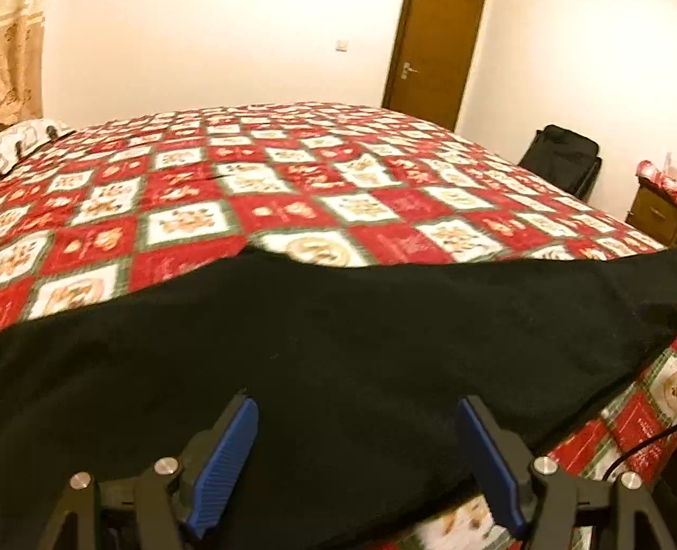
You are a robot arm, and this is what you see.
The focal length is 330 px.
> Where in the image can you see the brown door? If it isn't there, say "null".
(434, 42)
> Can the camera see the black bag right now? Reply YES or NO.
YES
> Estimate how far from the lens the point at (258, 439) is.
about 4 inches
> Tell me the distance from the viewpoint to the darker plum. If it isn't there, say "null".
null
